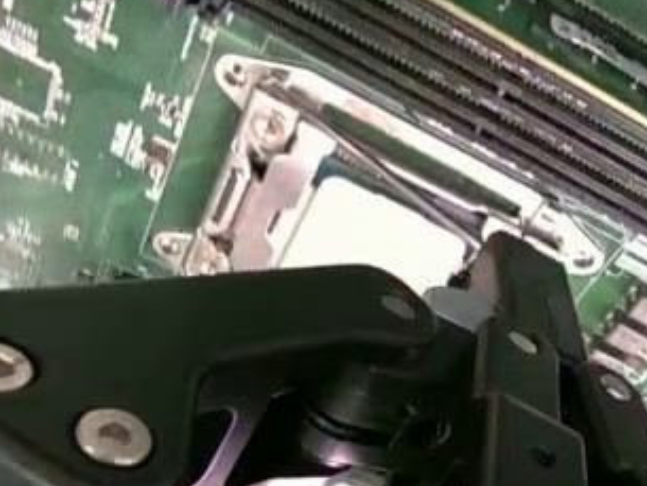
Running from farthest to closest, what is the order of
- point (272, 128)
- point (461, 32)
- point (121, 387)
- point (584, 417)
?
point (272, 128), point (461, 32), point (584, 417), point (121, 387)

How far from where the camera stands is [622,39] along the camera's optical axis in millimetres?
171

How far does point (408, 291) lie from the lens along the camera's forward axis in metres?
0.121

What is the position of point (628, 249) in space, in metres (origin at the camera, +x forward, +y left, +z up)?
(0.204, -0.076, -0.001)

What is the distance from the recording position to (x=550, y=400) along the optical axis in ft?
0.356

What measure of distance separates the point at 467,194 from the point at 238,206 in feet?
0.188

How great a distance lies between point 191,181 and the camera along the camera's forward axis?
8.82 inches

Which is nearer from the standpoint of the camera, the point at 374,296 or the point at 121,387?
the point at 121,387

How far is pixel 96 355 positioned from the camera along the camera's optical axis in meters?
0.085

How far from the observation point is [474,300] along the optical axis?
0.443 ft

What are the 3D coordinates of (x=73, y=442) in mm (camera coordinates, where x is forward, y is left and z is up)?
(74, 21, -17)

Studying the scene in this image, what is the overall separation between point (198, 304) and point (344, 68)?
0.107 meters

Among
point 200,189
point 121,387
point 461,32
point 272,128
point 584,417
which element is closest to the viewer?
point 121,387

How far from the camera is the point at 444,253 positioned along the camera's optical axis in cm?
20.9

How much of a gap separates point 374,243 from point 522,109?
0.050 meters

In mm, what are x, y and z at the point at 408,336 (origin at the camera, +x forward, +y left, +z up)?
(113, -11, -13)

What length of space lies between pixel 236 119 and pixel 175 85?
16mm

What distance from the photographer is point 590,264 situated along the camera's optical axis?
208 mm

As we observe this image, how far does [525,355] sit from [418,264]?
0.095 metres

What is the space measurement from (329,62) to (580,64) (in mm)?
60

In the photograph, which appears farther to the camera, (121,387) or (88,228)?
(88,228)

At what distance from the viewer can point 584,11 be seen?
172 mm

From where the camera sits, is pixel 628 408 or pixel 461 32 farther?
pixel 461 32
